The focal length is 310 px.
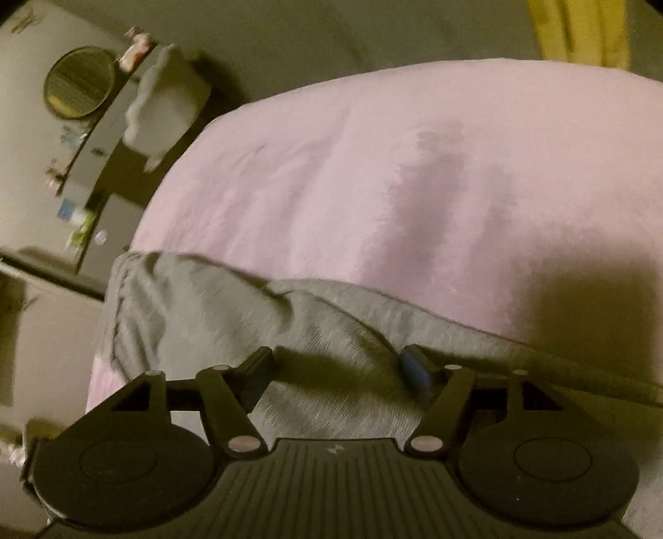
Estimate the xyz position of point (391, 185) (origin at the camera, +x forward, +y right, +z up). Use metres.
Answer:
(0.184, 0.034, 0.060)

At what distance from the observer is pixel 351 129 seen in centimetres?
22.3

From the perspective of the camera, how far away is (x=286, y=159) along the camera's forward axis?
9.88 inches

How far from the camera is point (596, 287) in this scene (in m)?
0.105

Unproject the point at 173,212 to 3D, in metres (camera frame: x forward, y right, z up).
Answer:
(0.354, -0.215, 0.091)

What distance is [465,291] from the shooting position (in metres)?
0.139

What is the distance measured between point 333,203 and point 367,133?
6.6 cm

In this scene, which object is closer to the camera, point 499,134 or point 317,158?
point 499,134

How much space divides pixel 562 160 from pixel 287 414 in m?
0.201

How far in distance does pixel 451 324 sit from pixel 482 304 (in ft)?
0.058

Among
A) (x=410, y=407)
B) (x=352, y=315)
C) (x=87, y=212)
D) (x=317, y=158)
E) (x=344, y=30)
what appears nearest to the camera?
(x=410, y=407)

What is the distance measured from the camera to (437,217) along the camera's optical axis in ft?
0.526

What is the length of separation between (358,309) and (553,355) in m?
0.099

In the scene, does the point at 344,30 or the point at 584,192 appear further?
the point at 344,30

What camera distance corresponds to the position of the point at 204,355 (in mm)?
178

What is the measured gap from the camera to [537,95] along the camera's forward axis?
150 millimetres

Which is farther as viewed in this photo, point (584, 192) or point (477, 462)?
point (584, 192)

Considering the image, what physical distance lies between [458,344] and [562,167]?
117mm

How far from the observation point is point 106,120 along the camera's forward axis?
2.701 ft

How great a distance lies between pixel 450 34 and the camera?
0.632 metres

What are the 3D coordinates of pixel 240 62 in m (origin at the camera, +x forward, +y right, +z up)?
(0.967, -0.394, 0.884)

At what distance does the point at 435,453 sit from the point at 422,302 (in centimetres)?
10.1

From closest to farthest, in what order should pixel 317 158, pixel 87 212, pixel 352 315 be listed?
pixel 352 315
pixel 317 158
pixel 87 212
